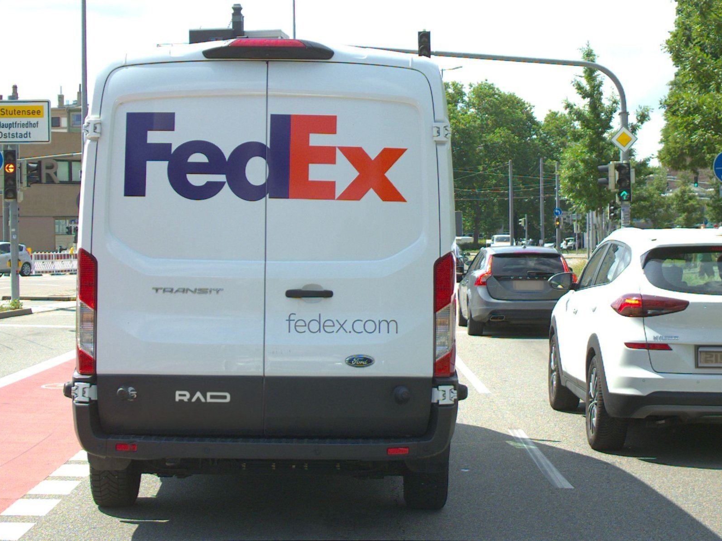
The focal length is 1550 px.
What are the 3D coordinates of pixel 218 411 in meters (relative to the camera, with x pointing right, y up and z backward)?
(-0.70, -0.69, -7.59)

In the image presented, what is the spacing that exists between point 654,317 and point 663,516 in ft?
7.10

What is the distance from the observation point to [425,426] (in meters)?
7.59

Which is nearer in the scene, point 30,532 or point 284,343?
point 284,343

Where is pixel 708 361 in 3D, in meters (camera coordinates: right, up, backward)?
(2.35, -0.61, -10.49)

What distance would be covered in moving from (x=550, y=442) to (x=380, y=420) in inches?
184

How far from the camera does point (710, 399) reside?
34.3 feet

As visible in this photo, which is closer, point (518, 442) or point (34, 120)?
point (518, 442)

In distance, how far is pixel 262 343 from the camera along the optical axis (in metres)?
7.56

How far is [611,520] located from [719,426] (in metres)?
2.27

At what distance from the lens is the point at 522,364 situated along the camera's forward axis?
1921cm

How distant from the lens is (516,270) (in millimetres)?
24233

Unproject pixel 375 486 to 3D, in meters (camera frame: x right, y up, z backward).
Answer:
(0.08, -1.20, -8.64)

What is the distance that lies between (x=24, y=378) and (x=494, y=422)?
5762mm

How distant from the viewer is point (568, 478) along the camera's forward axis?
1017 centimetres

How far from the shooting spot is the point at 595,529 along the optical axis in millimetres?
8341

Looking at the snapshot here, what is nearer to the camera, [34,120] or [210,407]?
[210,407]

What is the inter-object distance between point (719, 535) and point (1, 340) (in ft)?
51.2

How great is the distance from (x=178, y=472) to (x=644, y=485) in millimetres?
3189

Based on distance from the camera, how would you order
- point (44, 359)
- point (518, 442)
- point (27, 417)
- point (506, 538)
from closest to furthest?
point (506, 538) → point (518, 442) → point (27, 417) → point (44, 359)

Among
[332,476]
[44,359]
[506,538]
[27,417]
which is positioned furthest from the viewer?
[44,359]

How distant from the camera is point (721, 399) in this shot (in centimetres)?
1042

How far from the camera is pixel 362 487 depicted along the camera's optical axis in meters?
9.10
